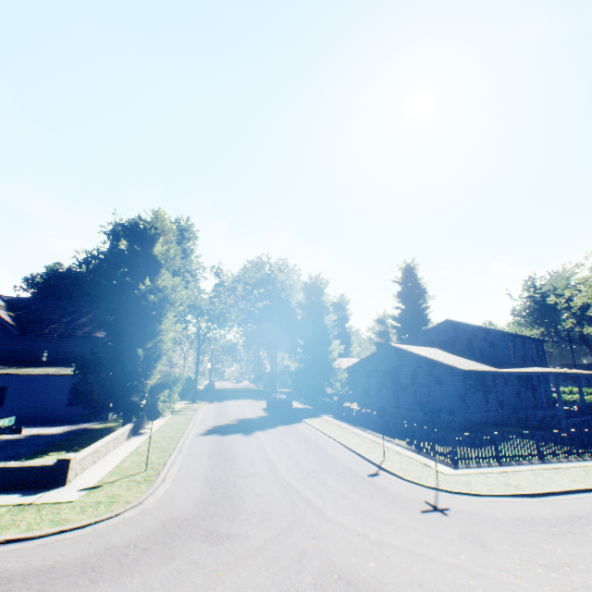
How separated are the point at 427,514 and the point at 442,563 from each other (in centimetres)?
238

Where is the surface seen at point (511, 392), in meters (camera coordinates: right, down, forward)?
(20.18, 9.07, 27.78)

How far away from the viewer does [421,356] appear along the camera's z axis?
2455 centimetres

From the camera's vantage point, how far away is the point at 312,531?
7508 mm

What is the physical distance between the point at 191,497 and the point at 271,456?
17.8ft

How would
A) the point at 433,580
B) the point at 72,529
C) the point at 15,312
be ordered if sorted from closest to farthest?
the point at 433,580, the point at 72,529, the point at 15,312

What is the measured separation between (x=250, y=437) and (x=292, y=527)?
11.3m

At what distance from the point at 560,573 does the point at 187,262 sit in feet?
159

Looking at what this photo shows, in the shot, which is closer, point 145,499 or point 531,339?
point 145,499

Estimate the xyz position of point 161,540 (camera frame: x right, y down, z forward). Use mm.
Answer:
(-3165, 5754, 6961)

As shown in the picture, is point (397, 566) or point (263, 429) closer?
point (397, 566)

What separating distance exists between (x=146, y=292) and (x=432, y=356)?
73.9ft

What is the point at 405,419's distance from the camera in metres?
26.9

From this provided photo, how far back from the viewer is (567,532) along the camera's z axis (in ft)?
25.3

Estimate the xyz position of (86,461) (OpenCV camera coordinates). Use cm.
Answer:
(-805, 635, 1138)

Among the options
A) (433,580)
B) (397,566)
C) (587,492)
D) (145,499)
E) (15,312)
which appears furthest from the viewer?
(15,312)

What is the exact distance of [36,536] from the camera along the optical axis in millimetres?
6934

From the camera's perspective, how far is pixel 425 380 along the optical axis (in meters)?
24.4

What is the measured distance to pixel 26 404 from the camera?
22.3 m

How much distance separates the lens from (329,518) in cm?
819

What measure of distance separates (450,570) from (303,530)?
3.32 meters

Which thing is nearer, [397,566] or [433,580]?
[433,580]

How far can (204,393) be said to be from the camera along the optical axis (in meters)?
51.6
